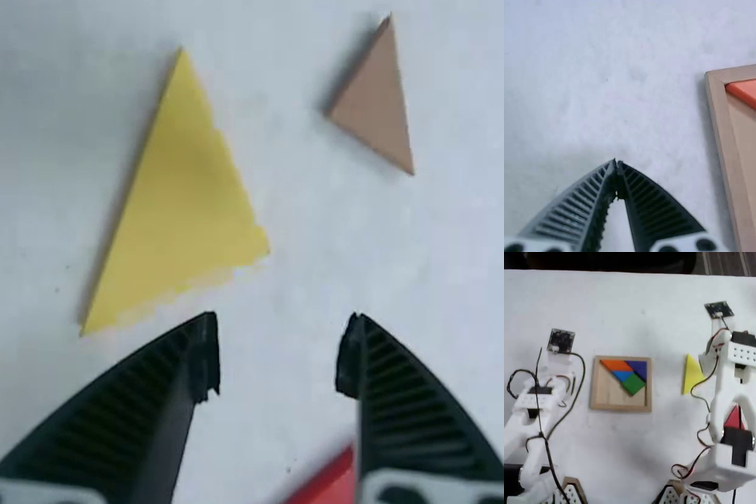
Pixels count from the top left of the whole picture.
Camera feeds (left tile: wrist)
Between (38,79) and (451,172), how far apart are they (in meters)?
0.128

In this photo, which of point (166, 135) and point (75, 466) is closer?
point (75, 466)

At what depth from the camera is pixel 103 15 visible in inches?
6.17

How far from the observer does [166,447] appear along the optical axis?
9.8 centimetres

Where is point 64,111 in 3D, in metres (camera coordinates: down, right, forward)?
(-0.041, -0.056, 0.163)

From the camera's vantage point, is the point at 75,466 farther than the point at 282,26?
No

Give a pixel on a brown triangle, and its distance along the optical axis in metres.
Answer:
(379, 95), 0.160 metres

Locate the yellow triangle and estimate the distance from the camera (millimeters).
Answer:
(179,202), 164 millimeters

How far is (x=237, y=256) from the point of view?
0.557 ft

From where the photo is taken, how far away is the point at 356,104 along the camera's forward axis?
0.160 m

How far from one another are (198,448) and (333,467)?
48mm

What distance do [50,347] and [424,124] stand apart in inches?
5.47

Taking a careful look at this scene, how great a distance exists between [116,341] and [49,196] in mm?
52

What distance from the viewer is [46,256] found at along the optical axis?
174 millimetres

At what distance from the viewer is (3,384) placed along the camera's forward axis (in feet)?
0.606

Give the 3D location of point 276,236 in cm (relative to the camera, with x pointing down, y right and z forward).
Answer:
(-0.5, 0.8, 17.6)

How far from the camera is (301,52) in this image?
16.2cm

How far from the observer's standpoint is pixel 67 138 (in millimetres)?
165
